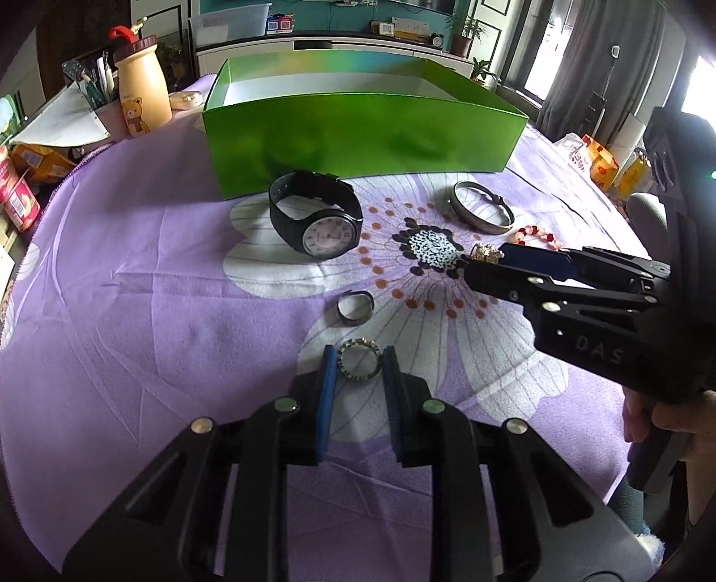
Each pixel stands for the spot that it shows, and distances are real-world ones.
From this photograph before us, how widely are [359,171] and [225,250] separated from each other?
4.62 inches

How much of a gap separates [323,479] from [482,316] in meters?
0.126

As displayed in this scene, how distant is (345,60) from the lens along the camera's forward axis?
27.0cm

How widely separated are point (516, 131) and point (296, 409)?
0.284 meters

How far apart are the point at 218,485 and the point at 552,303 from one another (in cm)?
13.1

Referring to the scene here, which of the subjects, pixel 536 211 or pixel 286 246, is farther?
pixel 536 211

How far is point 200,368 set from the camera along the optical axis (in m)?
0.117

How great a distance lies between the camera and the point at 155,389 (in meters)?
0.105

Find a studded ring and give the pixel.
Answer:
(358, 358)

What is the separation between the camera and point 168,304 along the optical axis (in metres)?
0.131

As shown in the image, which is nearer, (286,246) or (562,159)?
(286,246)

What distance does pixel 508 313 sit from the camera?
15.8cm

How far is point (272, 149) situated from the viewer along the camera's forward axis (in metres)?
0.161

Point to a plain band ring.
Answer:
(354, 306)

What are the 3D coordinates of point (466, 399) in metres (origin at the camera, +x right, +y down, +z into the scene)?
(0.056, 0.060, 0.126)

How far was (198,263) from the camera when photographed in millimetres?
149

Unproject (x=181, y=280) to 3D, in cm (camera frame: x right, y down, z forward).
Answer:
(-10.6, -0.2, 14.1)

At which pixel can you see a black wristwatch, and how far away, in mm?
(320, 219), 137 mm

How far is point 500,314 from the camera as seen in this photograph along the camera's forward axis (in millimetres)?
157

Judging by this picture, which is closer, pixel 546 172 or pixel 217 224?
pixel 217 224
